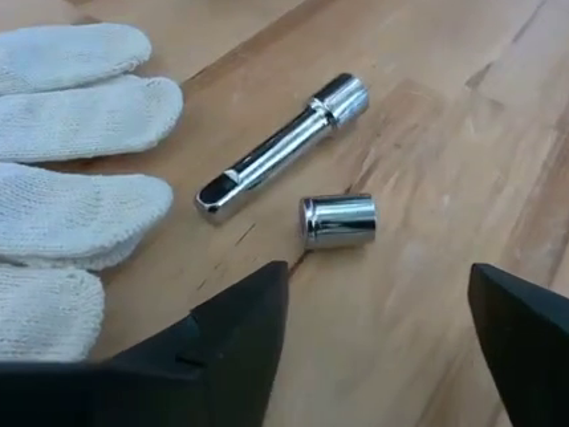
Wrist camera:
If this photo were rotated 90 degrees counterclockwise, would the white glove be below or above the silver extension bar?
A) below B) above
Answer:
A)
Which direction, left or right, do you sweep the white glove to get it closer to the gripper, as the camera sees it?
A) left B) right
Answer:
B)
